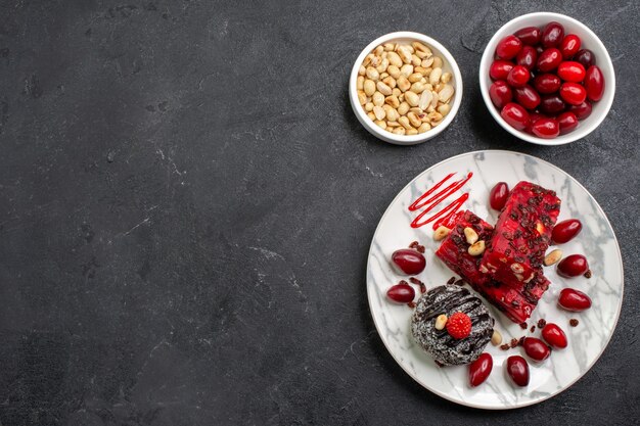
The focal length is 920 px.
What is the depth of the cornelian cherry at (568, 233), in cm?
73.6
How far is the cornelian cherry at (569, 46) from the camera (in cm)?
73.2
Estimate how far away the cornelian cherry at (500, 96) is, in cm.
73.2
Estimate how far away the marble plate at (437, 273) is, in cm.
74.3
